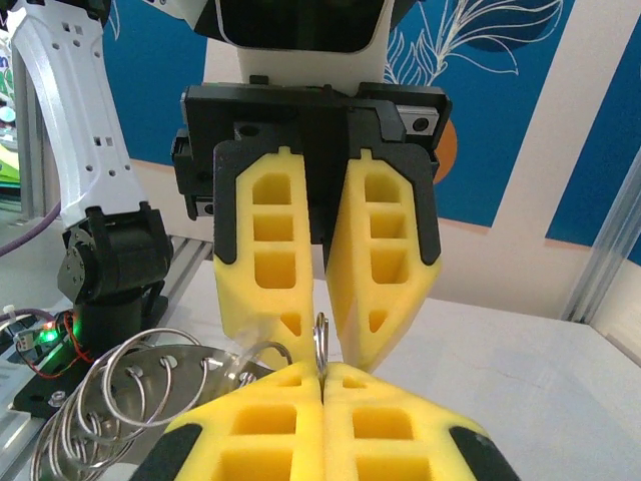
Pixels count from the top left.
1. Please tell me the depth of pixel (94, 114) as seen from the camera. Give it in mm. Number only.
347
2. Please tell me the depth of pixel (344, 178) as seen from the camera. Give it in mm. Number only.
135
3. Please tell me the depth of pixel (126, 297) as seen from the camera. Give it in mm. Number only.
376
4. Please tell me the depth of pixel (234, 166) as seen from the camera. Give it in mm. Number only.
115
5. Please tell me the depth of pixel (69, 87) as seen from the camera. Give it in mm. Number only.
335
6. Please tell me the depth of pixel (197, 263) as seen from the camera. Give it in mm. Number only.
628
